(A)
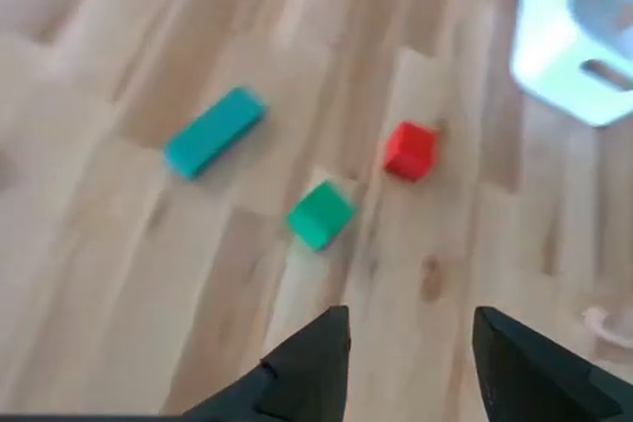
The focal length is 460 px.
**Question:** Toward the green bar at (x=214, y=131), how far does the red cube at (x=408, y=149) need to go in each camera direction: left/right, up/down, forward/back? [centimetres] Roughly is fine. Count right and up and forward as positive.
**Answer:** -13, 0, -4

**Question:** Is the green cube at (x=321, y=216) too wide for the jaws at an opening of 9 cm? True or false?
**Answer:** False.

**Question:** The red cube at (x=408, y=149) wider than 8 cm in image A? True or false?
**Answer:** False.

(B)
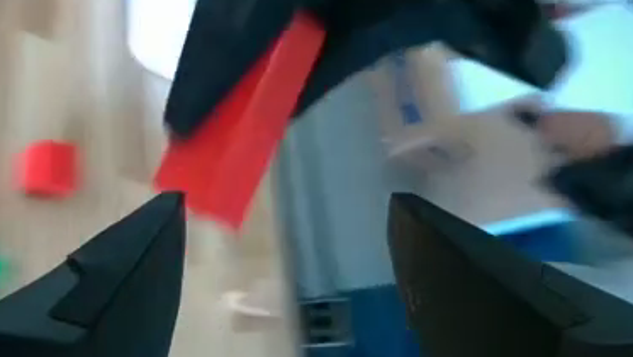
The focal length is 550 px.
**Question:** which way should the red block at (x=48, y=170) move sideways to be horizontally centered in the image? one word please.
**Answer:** right

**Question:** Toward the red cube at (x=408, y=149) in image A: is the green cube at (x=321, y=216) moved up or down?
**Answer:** up

